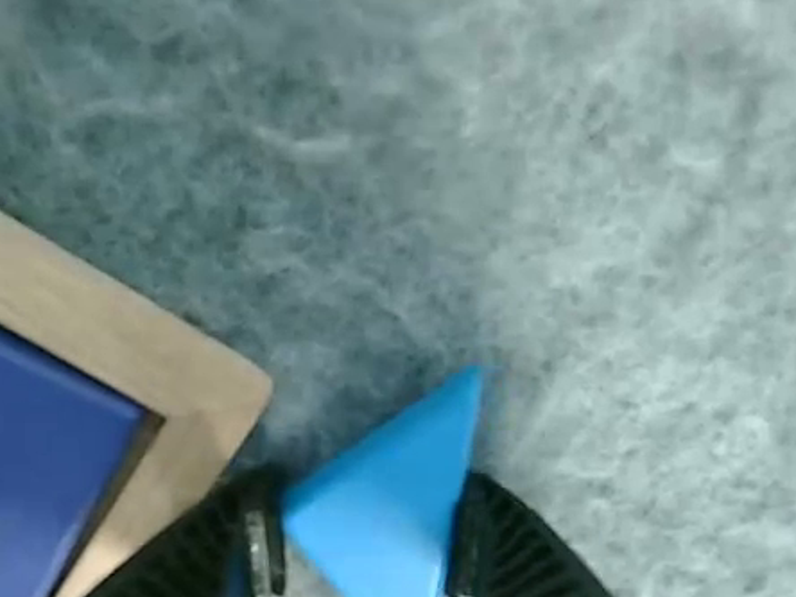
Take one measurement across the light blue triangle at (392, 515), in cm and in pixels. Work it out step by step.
Real size ~ 2.3 cm
Endpoints: (288, 496), (452, 527)
Size in the image = sqrt((452 - 288)**2 + (527 - 496)**2) = 167 px
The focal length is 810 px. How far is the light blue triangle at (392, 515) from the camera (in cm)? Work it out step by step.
Distance from the camera = focal length * real size / size in the image = 810 * 2.3 / 167 = 11.2 cm
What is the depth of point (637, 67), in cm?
10.2
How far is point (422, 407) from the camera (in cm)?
11.1
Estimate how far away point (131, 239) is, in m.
0.108
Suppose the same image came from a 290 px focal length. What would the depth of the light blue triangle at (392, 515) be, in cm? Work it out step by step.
Distance from the camera = focal length * real size / size in the image = 290 * 2.3 / 167 = 4.0 cm
